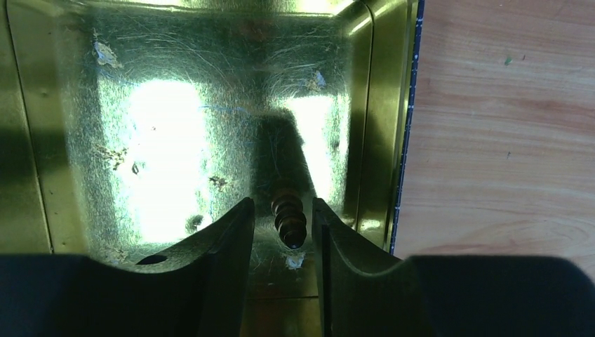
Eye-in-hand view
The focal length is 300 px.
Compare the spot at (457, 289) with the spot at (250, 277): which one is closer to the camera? The spot at (457, 289) is nearer the lens.
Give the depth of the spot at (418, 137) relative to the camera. 6.8 inches or so.
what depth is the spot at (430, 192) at That's 7.1 inches.
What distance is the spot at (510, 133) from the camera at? About 7.0 inches from the camera.
